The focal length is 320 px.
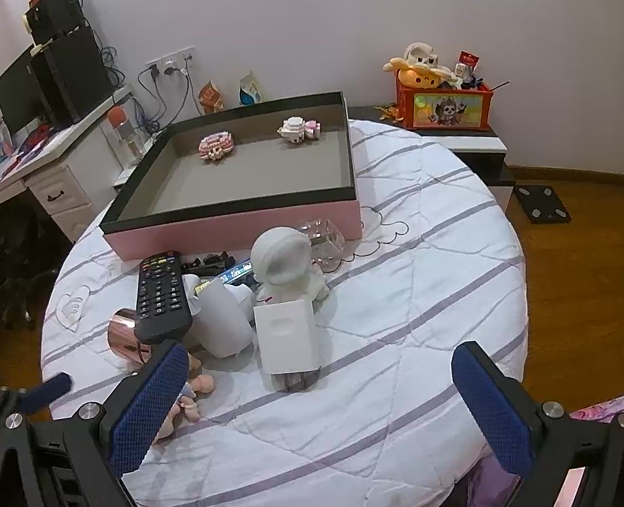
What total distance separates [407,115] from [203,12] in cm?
87.5

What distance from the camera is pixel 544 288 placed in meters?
0.946

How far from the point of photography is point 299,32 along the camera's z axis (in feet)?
3.180

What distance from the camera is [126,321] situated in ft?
0.739

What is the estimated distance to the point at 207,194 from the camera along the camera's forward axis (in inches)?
14.91

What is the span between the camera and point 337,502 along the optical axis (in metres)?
0.151

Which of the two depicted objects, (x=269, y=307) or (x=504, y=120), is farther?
(x=504, y=120)

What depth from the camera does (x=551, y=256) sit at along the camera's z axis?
102.3 cm

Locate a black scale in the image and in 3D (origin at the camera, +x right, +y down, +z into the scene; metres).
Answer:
(541,204), at (1.080, -0.235, 1.188)

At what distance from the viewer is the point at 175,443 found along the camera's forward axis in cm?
18.8

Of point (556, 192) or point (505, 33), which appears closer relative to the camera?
point (505, 33)

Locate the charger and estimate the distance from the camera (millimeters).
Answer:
(287, 339), 207 millimeters

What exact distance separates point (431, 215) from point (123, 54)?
4.745 feet

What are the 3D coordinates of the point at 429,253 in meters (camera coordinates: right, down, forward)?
(0.104, 0.000, 0.267)

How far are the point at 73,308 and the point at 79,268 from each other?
0.068 meters

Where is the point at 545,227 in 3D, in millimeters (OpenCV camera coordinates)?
(1039, -119, 1121)

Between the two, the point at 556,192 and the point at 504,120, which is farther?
the point at 556,192

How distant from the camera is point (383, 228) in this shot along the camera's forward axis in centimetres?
29.6

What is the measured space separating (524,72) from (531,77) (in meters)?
0.047

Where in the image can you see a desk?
[43,159]

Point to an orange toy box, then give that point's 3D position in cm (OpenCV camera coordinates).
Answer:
[446,107], at (45.6, -49.9, 91.9)
